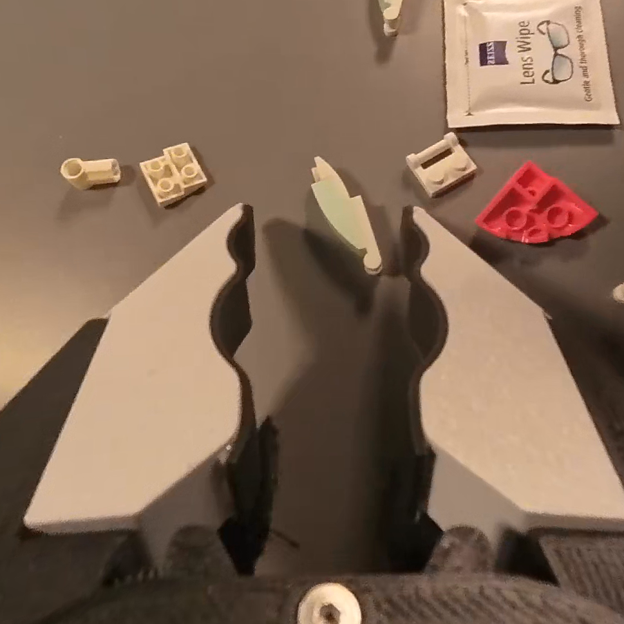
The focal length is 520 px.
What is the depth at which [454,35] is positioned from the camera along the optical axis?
16.1cm

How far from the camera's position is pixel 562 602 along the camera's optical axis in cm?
5.4

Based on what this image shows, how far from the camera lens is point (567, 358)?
0.279 feet

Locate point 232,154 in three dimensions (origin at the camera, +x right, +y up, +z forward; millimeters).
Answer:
(-26, 52, 164)

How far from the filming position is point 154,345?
0.090m

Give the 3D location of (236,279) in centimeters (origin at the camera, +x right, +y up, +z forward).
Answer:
(-1.5, 0.7, 10.4)

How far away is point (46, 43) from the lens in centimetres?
18.4

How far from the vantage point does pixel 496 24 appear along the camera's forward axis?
15.9 centimetres

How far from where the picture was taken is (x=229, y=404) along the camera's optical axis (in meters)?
0.079

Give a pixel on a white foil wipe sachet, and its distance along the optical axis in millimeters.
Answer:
(529, 56), 154 millimeters

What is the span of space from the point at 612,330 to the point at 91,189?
0.532 ft

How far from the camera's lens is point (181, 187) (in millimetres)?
159

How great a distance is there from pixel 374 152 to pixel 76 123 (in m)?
0.102
